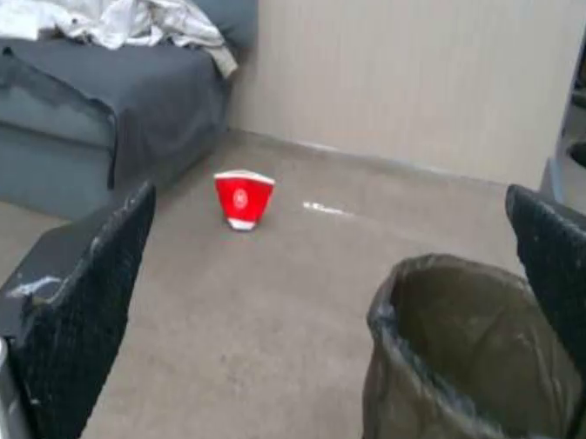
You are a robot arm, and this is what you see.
Check whether pixel column 216, row 438 lies at a greater depth than pixel column 467, row 63.
A) No
B) Yes
A) No
distance pixel column 528, row 57 and pixel column 252, row 215
A) 6 ft
B) 3 ft
B) 3 ft
Depth reading at pixel column 528, row 57?
A) 5 ft
B) 8 ft
A) 5 ft
farther from camera: pixel column 252, row 215 than pixel column 394, row 100?
A) Yes
B) No
B) No
Give me the depth of pixel column 117, row 11.
A) 9 ft
B) 15 ft
C) 4 ft
D) 6 ft
C) 4 ft
